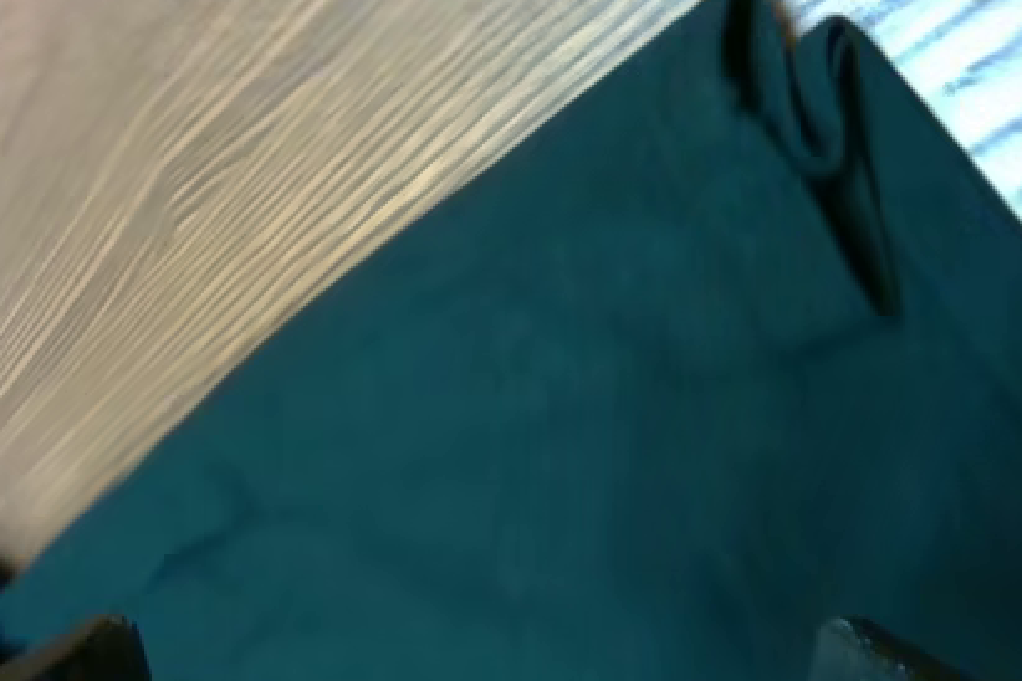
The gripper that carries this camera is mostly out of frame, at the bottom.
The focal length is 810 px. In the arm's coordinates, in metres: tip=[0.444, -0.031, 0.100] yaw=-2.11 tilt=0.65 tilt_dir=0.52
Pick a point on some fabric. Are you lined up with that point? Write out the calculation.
Fabric: at (712, 401)
Spot straight below the gripper: (723, 476)
Gap right in the picture ≈ -0.003 m
Gap up in the picture ≈ 0.016 m
Picture right, in the arm's axes = (cos(yaw), sin(yaw)) = (cos(-2.11), sin(-2.11)) = (-0.513, -0.858)
Picture up, in the arm's axes = (-sin(yaw), cos(yaw)) = (0.858, -0.513)
Move = gap right × picture right + gap up × picture up = -0.003 × (-0.513, -0.858) + 0.016 × (0.858, -0.513) = (0.015, -0.006) m
Goal = tip + move = (0.444, -0.031) + (0.015, -0.006) = (0.459, -0.037) m
Distance to move = √(0.015² + (-0.006)²) = 0.016 m
Lined up (within 0.02 m)? 0.016 < 0.02, so yes
